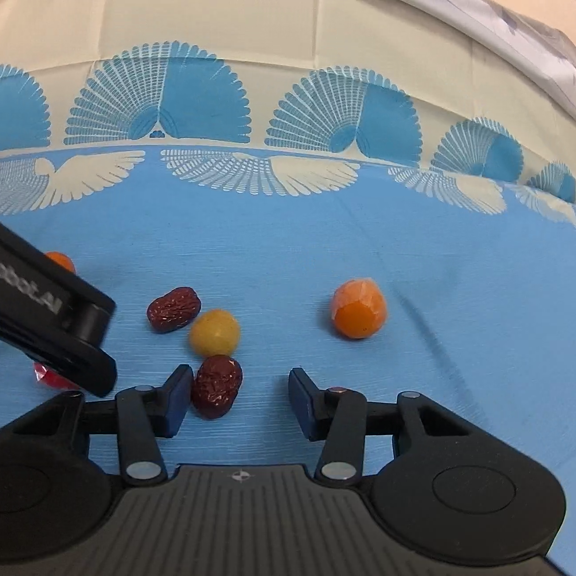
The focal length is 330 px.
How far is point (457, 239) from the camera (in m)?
0.300
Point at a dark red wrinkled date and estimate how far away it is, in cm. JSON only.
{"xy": [218, 384], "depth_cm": 14.7}
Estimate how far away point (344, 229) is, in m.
0.296
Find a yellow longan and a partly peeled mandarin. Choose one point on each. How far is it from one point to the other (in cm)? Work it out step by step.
Yellow longan: pixel (213, 332), depth ~ 16.8 cm
Partly peeled mandarin: pixel (358, 309), depth ~ 18.2 cm
Offset across the image ~ 8.1 cm
Depth offset = 18.2 - 16.8 = 1.4 cm
Total distance = sqrt(offset across the image**2 + depth offset**2) = sqrt(8.1**2 + 1.4**2) = 8.2 cm
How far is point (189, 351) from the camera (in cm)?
18.1
